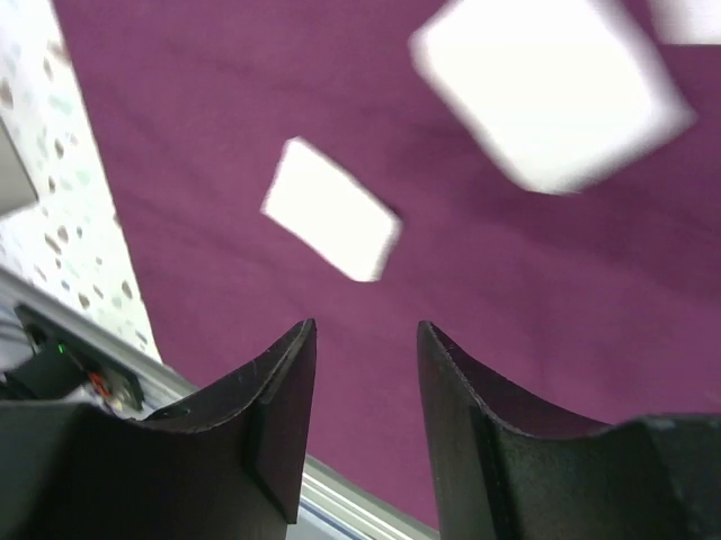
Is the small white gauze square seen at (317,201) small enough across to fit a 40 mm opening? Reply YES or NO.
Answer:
NO.
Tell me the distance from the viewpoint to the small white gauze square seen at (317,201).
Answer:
~214 mm.
